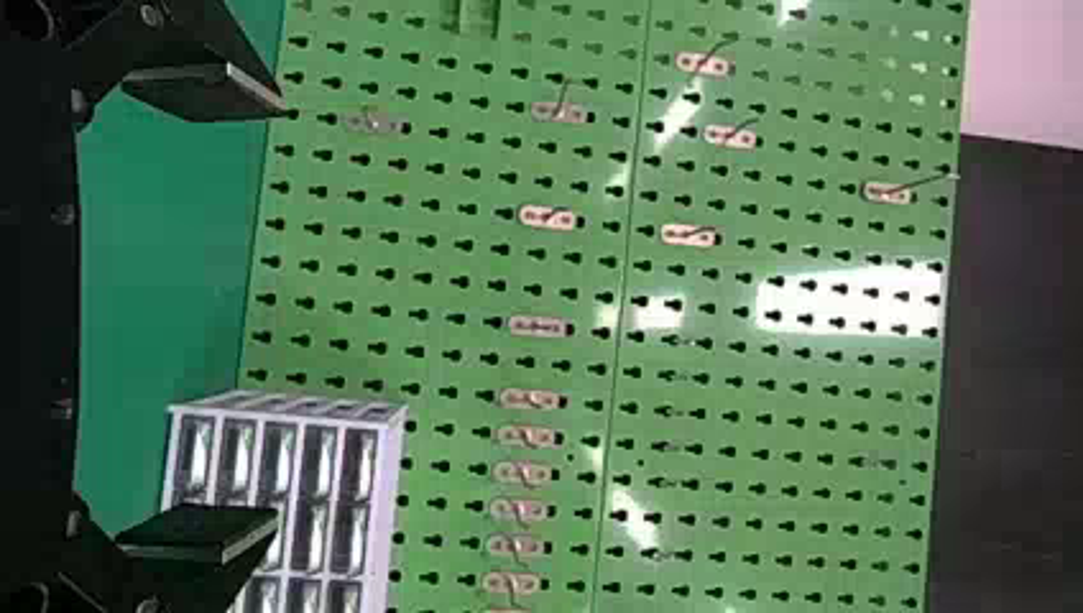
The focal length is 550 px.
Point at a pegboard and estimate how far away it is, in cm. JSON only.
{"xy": [742, 363], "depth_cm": 78.4}
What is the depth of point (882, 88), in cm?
81.8
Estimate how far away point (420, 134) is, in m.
0.748
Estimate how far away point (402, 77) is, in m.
0.746
